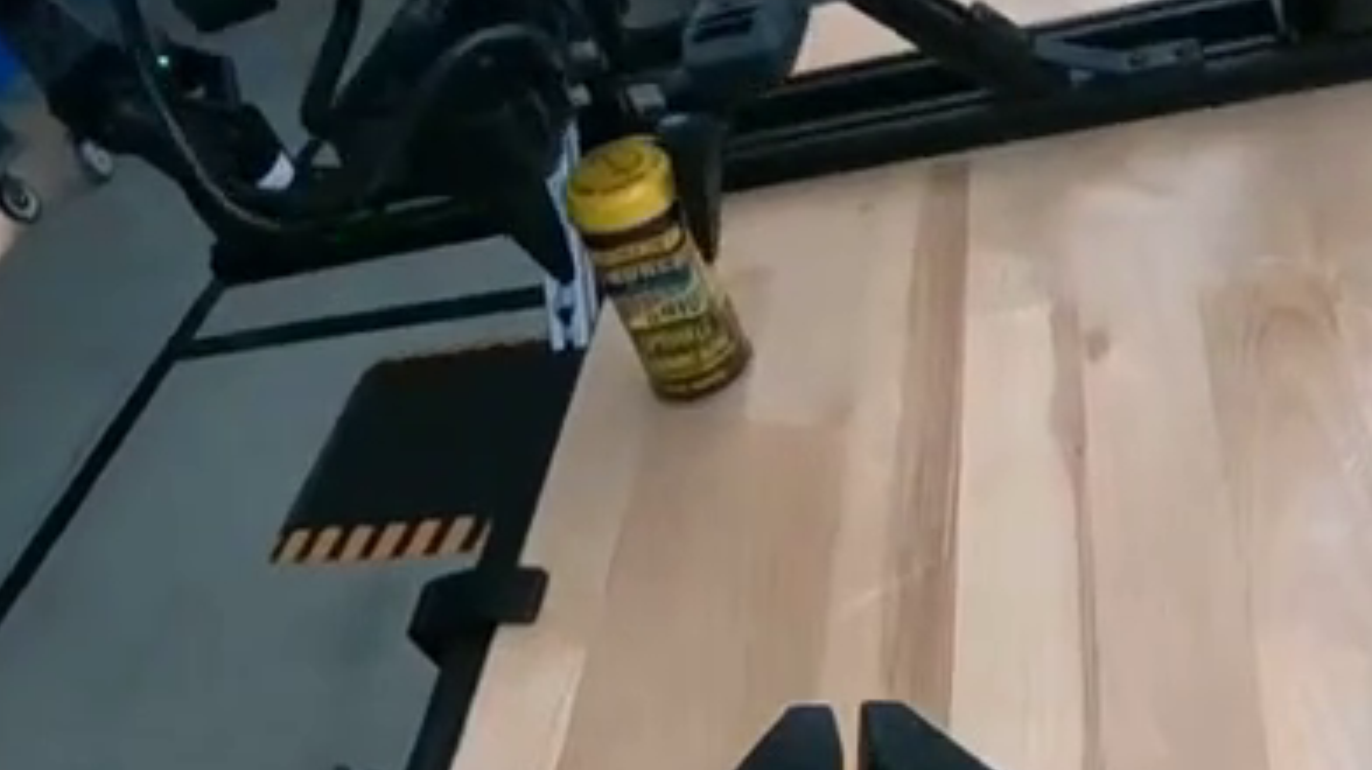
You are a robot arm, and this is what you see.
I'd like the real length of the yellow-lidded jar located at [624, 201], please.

It comes to about 11.2 cm.

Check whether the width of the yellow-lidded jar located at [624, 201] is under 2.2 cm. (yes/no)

no

